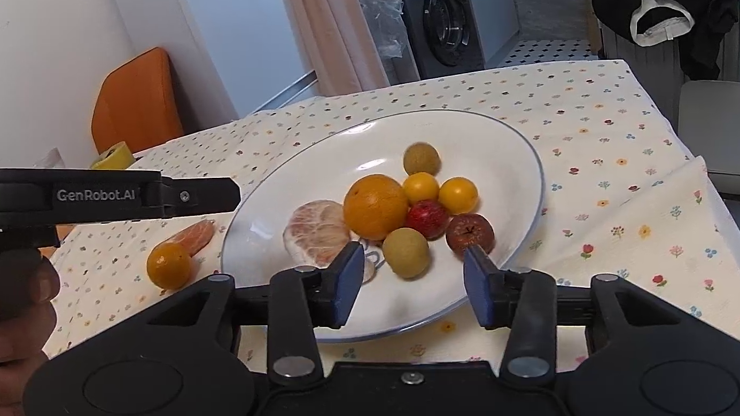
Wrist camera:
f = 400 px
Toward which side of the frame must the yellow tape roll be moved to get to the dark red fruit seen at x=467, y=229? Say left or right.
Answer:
Right.
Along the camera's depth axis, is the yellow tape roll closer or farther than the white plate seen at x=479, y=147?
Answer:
Farther.
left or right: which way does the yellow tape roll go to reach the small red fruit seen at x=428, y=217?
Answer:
Right.
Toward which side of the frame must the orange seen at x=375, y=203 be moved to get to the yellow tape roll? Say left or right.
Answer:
Left.
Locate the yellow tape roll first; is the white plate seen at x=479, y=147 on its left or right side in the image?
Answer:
Right.
